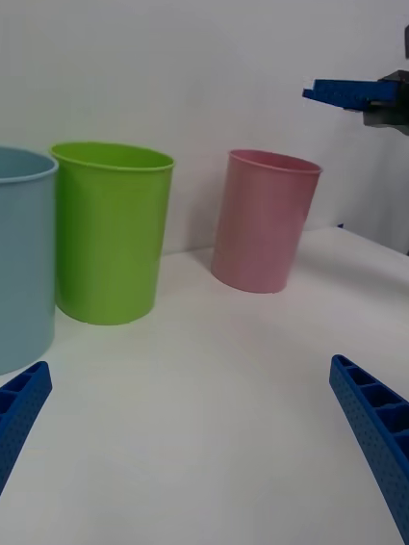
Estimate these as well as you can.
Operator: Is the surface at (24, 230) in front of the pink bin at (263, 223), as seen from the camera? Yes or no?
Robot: yes
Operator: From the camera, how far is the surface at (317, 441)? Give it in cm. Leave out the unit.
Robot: 38.5
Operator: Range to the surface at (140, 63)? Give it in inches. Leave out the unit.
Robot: 20.8
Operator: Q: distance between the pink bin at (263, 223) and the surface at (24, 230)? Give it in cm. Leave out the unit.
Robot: 35.5
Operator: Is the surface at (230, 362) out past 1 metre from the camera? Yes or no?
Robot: no
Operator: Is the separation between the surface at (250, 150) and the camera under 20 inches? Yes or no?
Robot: no
